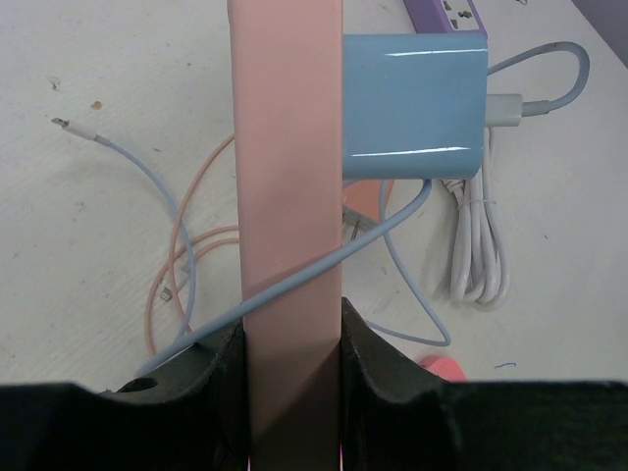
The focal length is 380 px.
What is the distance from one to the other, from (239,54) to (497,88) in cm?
38.3

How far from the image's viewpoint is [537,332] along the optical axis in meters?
0.34

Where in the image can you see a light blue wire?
[293, 285]

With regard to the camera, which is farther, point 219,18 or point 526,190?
point 526,190

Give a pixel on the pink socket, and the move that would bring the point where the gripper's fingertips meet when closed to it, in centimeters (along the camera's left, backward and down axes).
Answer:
[286, 196], offset (0.0, 5.5, -3.5)

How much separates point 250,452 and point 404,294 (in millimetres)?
210

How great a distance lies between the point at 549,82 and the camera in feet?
1.40

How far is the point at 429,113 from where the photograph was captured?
0.347 feet

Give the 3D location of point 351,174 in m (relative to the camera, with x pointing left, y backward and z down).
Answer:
(-0.009, -0.111, -0.019)

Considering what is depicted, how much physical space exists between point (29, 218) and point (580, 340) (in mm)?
447

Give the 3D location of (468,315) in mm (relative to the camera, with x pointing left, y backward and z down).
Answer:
(-123, -315, 64)

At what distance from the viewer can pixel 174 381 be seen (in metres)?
0.07

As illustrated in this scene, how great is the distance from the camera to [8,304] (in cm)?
21.0

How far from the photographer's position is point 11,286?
0.21 m

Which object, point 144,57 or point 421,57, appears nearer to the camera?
point 421,57

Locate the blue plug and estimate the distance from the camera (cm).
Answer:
[414, 106], 10.5 cm

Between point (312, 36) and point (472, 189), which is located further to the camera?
point (472, 189)

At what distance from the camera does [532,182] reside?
0.38 metres

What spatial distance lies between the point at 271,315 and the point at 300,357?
0.01 metres

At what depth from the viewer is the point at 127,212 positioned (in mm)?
242
